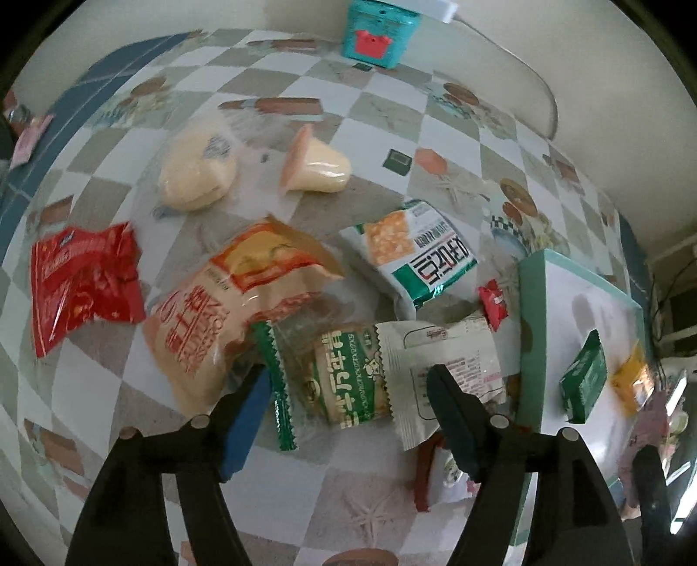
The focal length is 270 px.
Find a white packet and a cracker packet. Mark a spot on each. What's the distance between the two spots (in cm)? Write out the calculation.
White packet: pixel (412, 346), depth ≈ 12.9 cm
Cracker packet: pixel (412, 252), depth ≈ 14.0 cm
Gap in the image plane ≈ 4.9 cm
Depth gap = 14.0 - 12.9 = 1.1 cm
Total distance = √(gap in the image plane² + depth gap²) = √(4.9² + 1.1²) = 5.0 cm
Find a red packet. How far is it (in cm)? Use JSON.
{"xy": [492, 295], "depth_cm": 15.8}
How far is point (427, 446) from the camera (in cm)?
12.9
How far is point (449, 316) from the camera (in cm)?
16.5
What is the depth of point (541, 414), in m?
0.128
